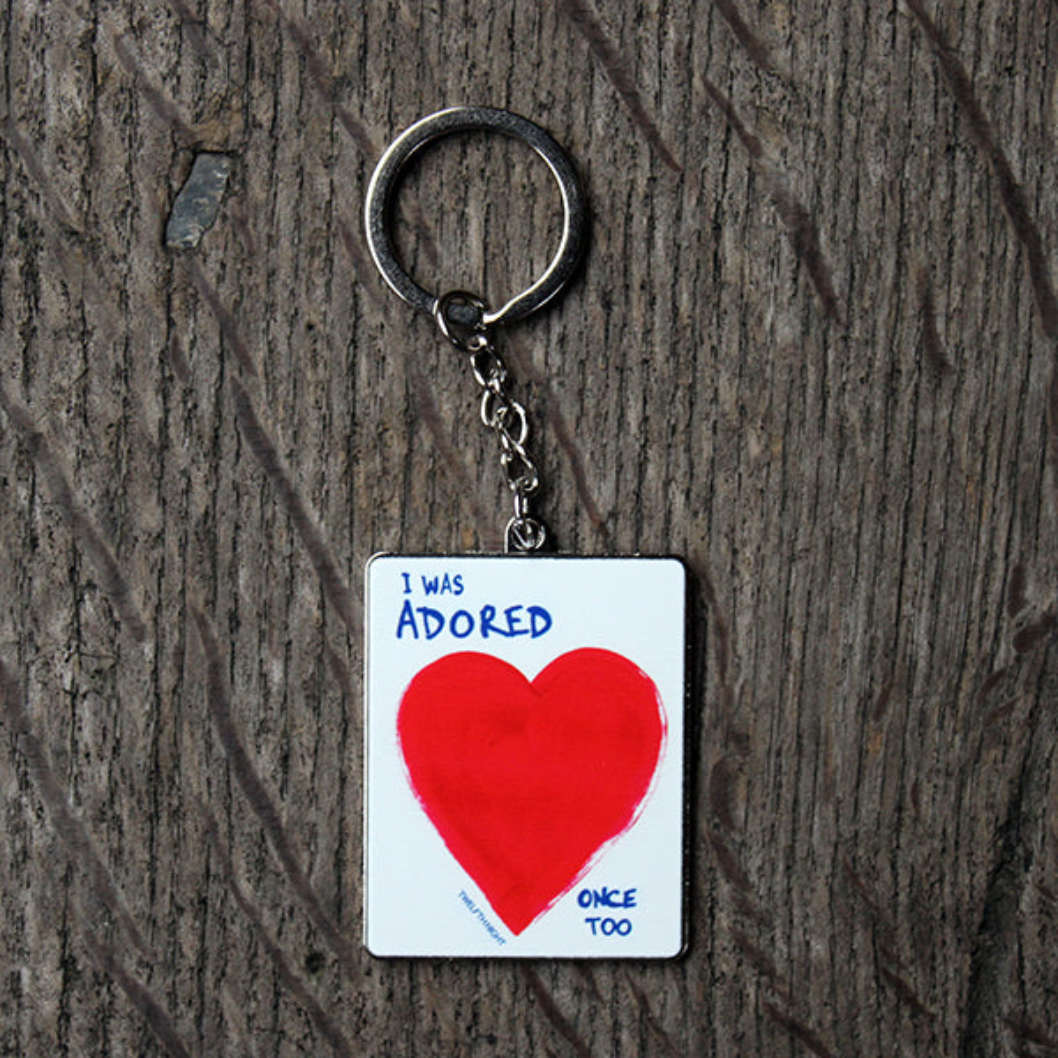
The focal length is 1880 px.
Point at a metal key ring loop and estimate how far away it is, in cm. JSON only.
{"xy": [461, 126], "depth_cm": 25.5}
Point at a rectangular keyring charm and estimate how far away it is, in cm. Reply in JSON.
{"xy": [524, 757], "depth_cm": 25.7}
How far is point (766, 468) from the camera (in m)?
0.259
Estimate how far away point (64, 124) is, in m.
0.257
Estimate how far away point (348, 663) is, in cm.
25.8
